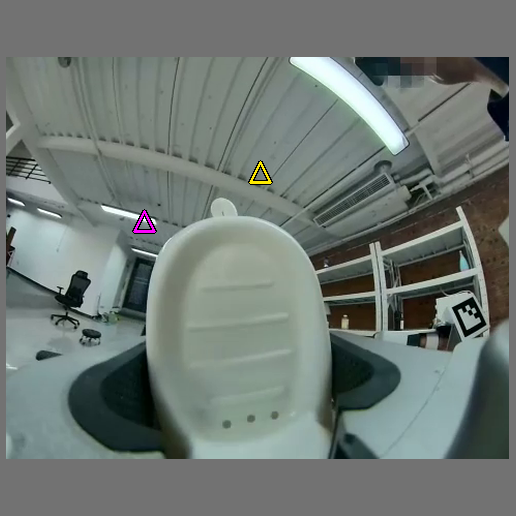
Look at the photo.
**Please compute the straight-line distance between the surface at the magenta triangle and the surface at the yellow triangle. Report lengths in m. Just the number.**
2.30

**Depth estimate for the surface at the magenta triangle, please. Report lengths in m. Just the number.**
2.48

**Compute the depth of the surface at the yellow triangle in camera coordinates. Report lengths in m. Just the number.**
1.92

